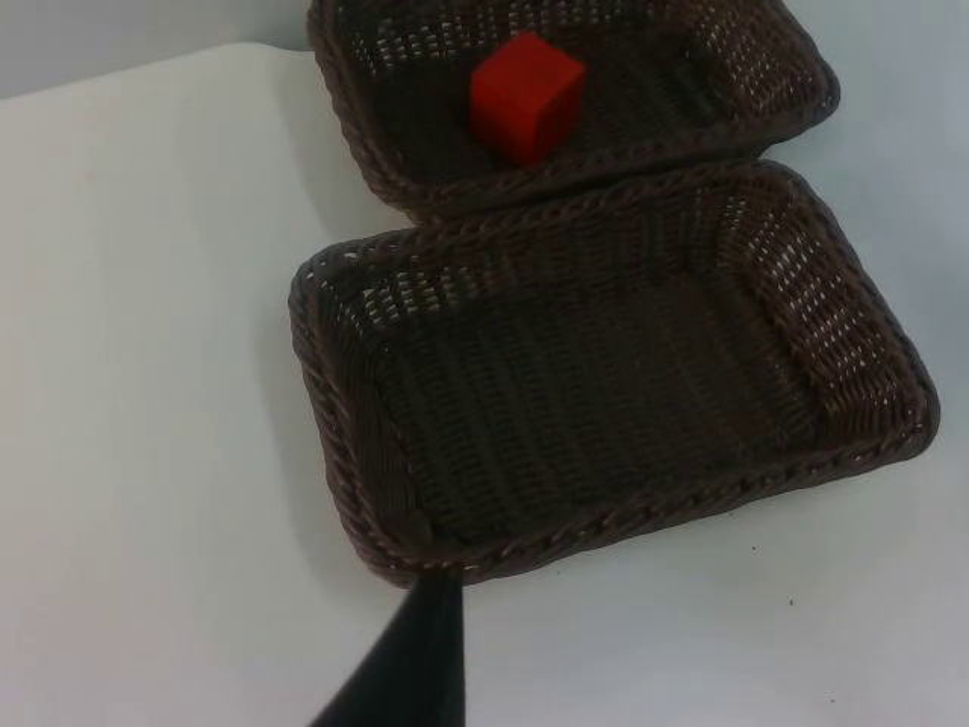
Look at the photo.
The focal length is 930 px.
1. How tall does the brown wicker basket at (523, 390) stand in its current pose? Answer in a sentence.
As it sits, the brown wicker basket at (523, 390) is 6.5 centimetres tall.
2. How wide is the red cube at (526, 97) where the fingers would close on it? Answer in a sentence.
The physical width of the red cube at (526, 97) comes out to 7.1 centimetres.
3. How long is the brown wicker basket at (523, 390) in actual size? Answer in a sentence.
At full length, the brown wicker basket at (523, 390) measures close to 29.2 centimetres.
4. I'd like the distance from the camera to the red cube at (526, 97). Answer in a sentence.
From where the picture was taken, the red cube at (526, 97) is about 53.9 centimetres away.
